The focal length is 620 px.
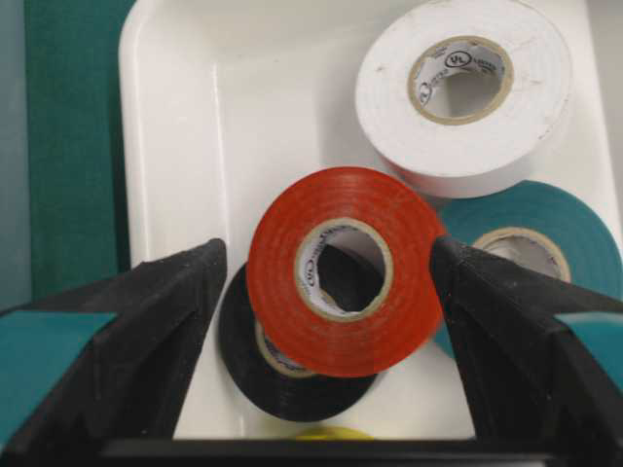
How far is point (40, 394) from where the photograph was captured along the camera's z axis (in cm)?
9.0

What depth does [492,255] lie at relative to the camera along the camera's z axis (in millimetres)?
141

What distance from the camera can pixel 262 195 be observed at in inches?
10.50

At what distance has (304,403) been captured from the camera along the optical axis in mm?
233

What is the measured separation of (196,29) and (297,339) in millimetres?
138

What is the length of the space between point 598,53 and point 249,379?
17.9 cm

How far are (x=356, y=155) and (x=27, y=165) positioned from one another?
0.509ft

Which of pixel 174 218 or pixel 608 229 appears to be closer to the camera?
pixel 608 229

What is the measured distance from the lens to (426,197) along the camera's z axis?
0.23m

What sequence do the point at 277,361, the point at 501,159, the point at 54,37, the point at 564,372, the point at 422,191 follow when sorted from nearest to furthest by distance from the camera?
the point at 564,372 < the point at 501,159 < the point at 422,191 < the point at 277,361 < the point at 54,37

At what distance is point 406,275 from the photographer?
20.2 centimetres

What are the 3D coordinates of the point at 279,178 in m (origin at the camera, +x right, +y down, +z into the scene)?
(-0.009, -0.022, 0.265)

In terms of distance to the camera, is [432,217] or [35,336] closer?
[35,336]

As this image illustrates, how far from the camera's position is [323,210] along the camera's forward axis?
8.35 inches

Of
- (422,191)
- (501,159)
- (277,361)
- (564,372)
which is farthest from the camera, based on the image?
(277,361)

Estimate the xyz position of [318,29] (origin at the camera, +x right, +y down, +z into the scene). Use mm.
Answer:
(7, -84, 262)

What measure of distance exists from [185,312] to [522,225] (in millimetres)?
125

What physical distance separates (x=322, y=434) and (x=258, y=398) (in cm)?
2.9

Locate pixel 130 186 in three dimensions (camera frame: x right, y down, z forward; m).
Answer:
(-0.066, -0.017, 0.239)

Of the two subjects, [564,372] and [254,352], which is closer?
[564,372]

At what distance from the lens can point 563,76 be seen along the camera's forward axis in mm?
188

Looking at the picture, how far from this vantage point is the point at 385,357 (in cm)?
20.2

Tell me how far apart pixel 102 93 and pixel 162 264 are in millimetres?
178
